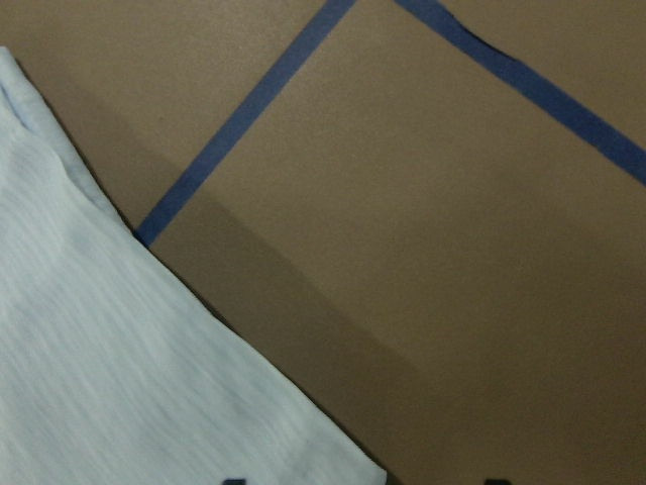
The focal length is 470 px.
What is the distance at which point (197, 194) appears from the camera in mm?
199

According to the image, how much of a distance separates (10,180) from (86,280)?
6.1 centimetres

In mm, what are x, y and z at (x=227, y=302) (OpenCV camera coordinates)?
(-40, 25, 191)

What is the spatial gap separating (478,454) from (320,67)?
160 mm

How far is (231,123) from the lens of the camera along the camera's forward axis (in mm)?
198

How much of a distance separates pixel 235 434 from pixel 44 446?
87 mm

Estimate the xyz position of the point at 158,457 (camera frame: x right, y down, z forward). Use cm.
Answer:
(-6.7, 8.8, 18.9)

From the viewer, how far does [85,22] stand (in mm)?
219

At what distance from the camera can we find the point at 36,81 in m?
0.222

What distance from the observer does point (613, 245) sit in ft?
0.536

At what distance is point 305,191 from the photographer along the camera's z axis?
18.9cm

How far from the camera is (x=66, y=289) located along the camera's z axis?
7.78 inches

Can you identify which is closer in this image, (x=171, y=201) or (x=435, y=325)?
(x=435, y=325)

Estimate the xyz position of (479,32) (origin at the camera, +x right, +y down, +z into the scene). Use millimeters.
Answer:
(60, -80, 180)

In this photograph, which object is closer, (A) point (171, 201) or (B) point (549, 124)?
(B) point (549, 124)

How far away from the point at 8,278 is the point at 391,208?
0.560ft

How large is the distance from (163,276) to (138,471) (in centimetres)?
8.1

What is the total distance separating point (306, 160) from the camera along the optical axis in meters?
0.190

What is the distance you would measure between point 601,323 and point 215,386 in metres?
0.144

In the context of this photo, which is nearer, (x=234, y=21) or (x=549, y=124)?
(x=549, y=124)

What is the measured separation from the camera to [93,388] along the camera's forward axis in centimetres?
19.4
